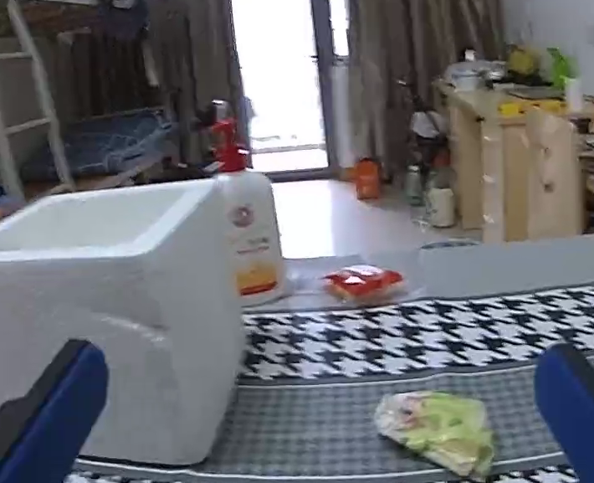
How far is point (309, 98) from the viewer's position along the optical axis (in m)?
3.903

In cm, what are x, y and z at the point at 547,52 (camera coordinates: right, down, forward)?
(129.5, -96.0, 229.5)

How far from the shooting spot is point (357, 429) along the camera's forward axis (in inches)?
13.98

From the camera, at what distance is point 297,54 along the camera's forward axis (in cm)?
379.5

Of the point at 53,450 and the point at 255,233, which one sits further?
the point at 255,233

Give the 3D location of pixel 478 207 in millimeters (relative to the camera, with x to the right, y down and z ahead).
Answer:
(941, -168, 2541)

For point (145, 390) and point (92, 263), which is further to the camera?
point (145, 390)

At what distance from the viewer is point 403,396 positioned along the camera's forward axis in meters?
0.348

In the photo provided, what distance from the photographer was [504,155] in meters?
1.642

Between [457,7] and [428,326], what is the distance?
11.457ft

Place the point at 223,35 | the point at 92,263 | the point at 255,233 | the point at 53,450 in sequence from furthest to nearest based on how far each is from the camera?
the point at 223,35 > the point at 255,233 > the point at 92,263 > the point at 53,450

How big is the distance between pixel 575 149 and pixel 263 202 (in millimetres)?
648

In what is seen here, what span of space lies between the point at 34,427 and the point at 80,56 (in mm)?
4442

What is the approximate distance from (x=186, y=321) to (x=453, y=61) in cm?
359.9

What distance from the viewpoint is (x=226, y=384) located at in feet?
1.296

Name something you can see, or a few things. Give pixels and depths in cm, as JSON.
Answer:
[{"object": "red packet", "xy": [360, 280], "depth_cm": 53.1}, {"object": "lotion pump bottle", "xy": [248, 229], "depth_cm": 52.8}]

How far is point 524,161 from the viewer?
1.627 meters

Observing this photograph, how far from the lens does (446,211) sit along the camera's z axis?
8.894 feet
